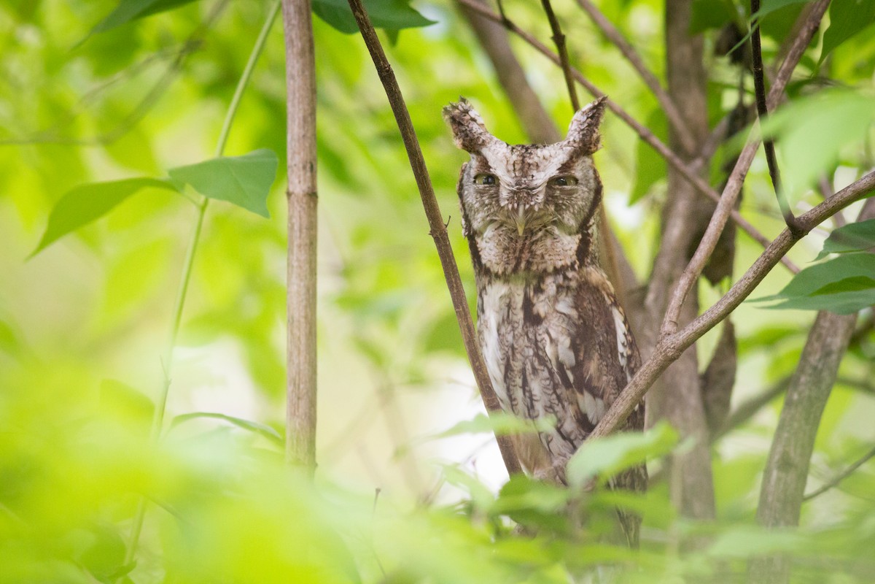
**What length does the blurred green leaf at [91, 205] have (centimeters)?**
About 6.7 cm.

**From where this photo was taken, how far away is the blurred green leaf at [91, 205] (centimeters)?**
About 44.7 cm.

